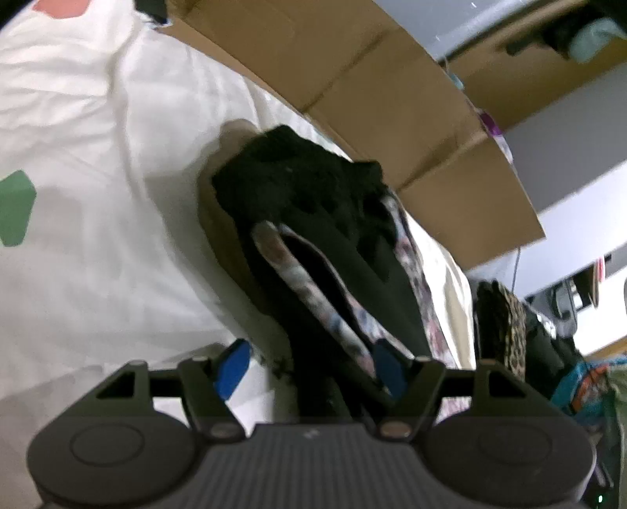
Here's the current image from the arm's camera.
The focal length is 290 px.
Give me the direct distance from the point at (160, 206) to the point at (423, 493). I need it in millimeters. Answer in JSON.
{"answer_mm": 199}
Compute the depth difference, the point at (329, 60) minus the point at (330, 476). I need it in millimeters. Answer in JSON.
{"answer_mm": 310}
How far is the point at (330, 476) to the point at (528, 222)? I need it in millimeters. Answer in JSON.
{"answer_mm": 554}
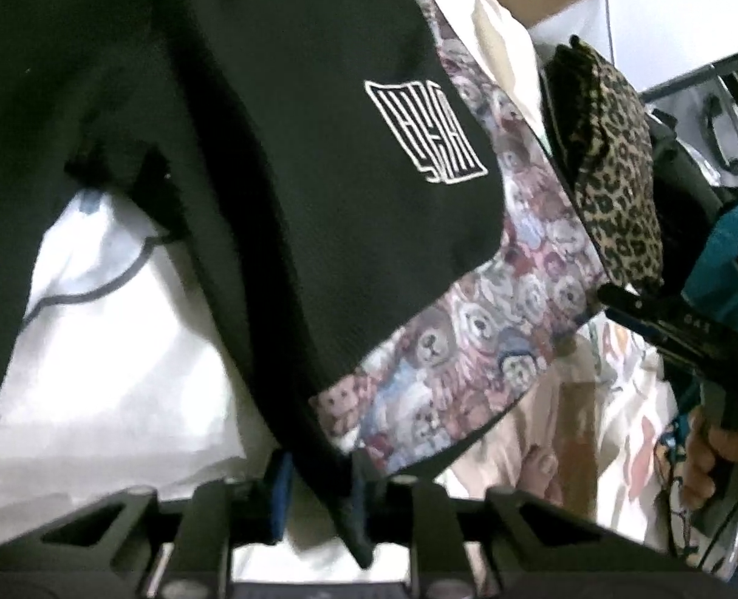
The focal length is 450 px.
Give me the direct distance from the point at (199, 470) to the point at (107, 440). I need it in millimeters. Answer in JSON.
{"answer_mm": 37}
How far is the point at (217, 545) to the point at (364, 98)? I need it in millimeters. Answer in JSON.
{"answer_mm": 244}
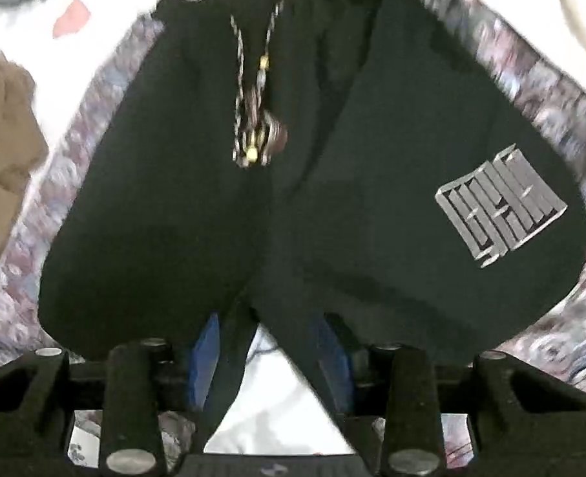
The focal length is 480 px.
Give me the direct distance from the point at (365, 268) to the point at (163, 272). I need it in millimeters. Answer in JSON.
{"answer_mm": 193}
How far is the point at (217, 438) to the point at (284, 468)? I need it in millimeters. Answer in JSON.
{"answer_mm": 369}
